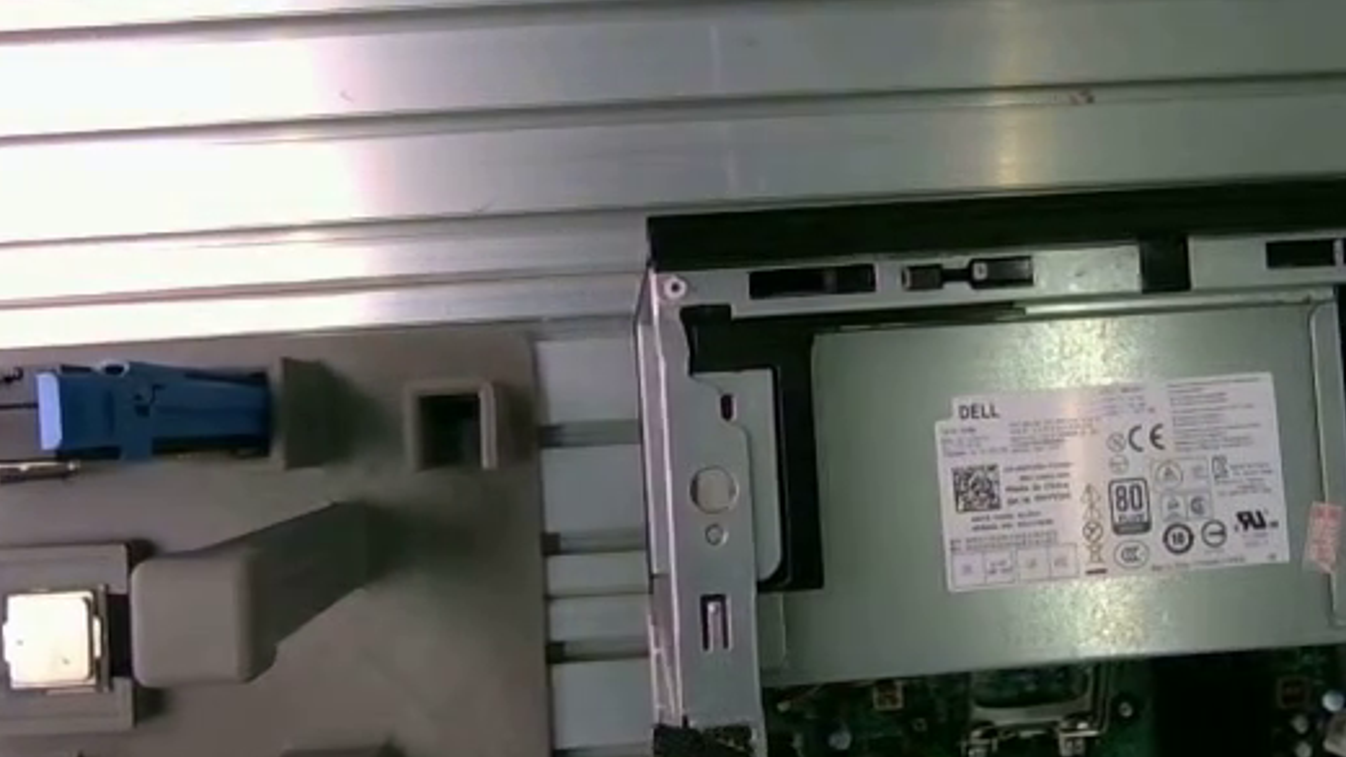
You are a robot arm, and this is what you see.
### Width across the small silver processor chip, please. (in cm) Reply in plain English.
3.4 centimeters, roughly.

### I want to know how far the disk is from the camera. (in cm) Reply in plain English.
It's about 23.9 centimeters away.

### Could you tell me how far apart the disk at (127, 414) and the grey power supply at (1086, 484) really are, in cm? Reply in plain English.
Just about 21.9 centimeters.

